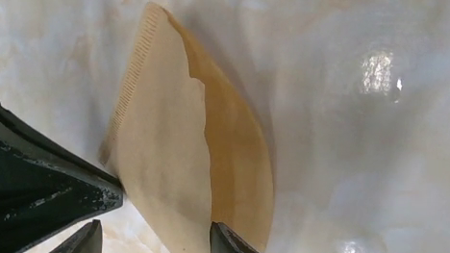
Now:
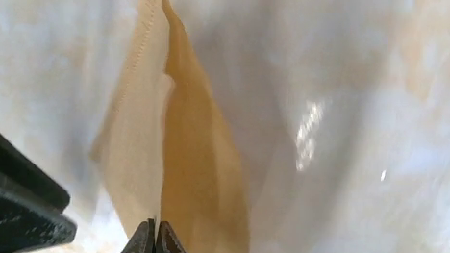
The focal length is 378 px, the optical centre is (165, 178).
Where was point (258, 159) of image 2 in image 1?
[263, 109]
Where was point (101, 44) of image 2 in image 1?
[100, 38]
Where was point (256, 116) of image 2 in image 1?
[252, 67]
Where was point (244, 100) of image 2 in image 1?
[237, 54]
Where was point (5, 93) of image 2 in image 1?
[33, 107]
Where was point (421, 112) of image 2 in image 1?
[420, 13]
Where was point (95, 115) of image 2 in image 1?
[109, 106]
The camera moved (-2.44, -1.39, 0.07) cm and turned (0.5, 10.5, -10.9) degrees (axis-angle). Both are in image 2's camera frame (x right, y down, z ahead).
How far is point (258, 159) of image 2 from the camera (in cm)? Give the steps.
In image 1: (263, 109)
Lens distortion: small
Corrected for the turn = (263, 109) rotated by (-0.5, -10.5, 10.9) degrees = (202, 127)
Disparity in x = 202 − 258 = -56 px
Pixels from centre = 202 − 165 = 37 px
Depth = (focal length × move right − pixels from centre × move ahead) ÷ disparity = (378 × (-2.44) − 37 × 0.07) ÷ (-56) = (-922.32 − 2.59) ÷ (-56) = -924.91 ÷ (-56) = 16.5 cm
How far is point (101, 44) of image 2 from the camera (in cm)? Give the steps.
In image 1: (100, 38)
Lens distortion: small
Corrected for the turn = (100, 38) rotated by (-0.5, -10.5, 10.9) degrees = (56, 19)
Disparity in x = 56 − 101 = -45 px
Pixels from centre = 56 − 165 = -109 px
Depth = (focal length × move right − pixels from centre × move ahead) ÷ disparity = (378 × (-2.44) − (-109) × 0.07) ÷ (-45) = (-922.32 − (-7.63)) ÷ (-45) = -914.69 ÷ (-45) = 20.3 cm
